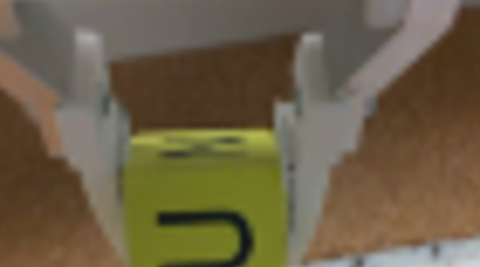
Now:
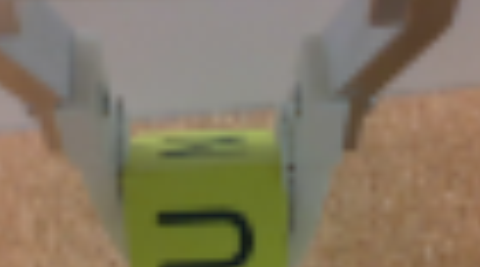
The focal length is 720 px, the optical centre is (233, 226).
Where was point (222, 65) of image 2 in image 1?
out of view
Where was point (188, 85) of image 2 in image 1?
out of view
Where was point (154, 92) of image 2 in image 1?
out of view
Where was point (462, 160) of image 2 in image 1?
out of view
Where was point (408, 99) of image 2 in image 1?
out of view
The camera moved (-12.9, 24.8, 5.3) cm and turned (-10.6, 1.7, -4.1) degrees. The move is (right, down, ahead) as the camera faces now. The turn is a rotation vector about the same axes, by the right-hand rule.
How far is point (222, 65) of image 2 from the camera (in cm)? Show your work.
In image 1: out of view, so can't triangulate
Estimated depth ≈ 32.0 cm
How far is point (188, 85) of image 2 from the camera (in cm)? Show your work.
In image 1: out of view, so can't triangulate
Estimated depth ≈ 32.4 cm
